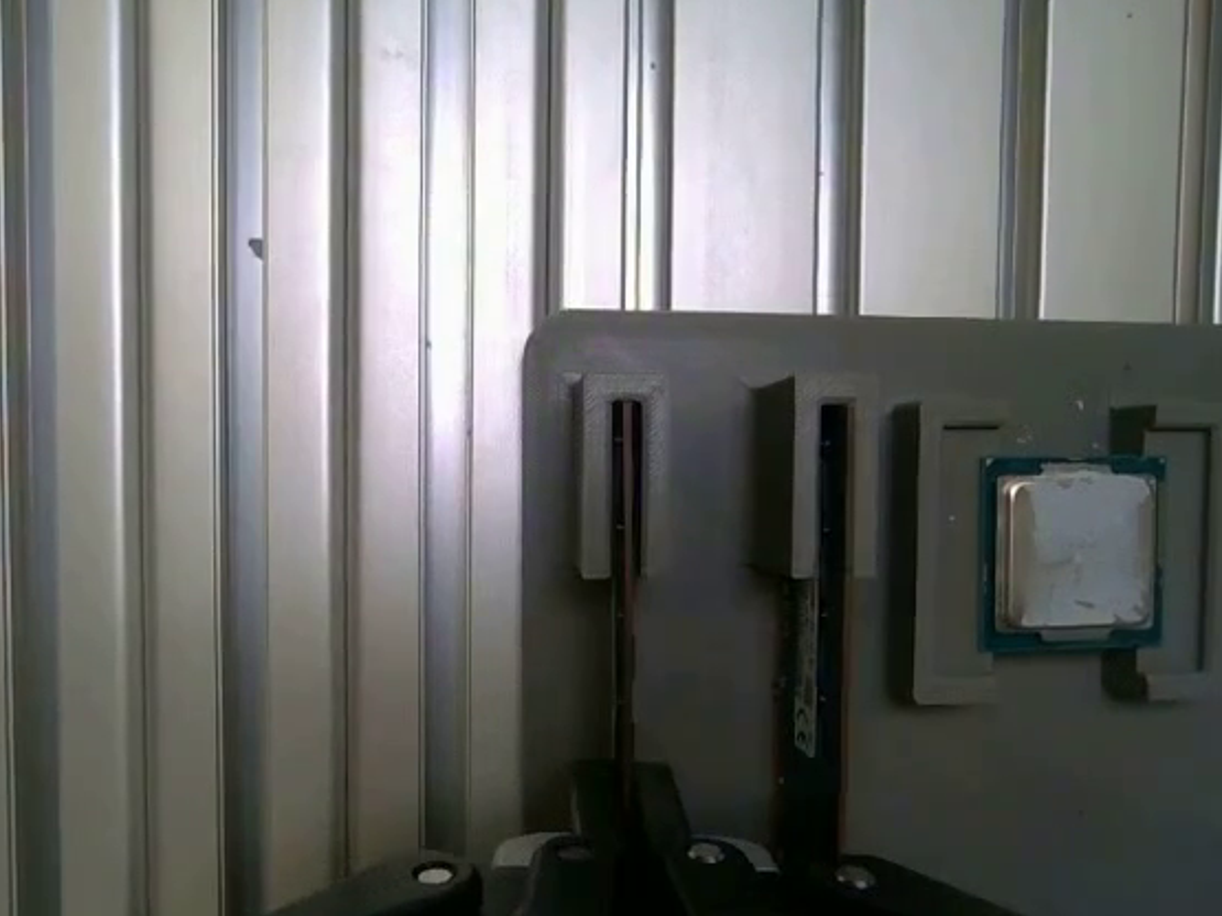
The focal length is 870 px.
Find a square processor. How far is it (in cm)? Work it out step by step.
Pixel: (1071, 566)
Edges: (1073, 461), (1073, 648)
Size in pixels = 648 - 461 = 187 px
Physical size: about 3.5 cm
Depth = focal length * physical size / size in pixels = 870 * 3.5 / 187 = 16.3 cm
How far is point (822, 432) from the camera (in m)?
0.150
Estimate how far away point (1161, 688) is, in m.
0.165
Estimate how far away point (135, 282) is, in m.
0.166
